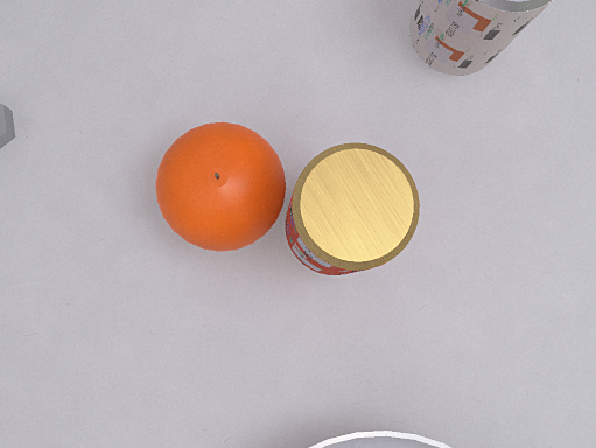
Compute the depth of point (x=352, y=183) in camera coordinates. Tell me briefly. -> From the lens, point (x=352, y=183) is about 36.4cm away.
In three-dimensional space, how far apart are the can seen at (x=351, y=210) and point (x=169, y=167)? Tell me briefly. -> The can seen at (x=351, y=210) and point (x=169, y=167) are 12.0cm apart.
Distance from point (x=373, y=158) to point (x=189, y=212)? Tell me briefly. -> A straight line from point (x=189, y=212) to point (x=373, y=158) would be 11.6cm long.
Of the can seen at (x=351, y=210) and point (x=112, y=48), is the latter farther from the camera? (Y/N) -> Y
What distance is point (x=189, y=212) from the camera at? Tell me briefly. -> The z-distance from the camera to point (x=189, y=212) is 41.4cm.
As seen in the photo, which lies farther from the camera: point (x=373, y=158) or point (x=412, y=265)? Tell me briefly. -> Of point (x=373, y=158) and point (x=412, y=265), the one with the larger depth is point (x=412, y=265).
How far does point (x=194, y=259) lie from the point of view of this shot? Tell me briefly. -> Point (x=194, y=259) appears at a camera distance of 47.8cm.
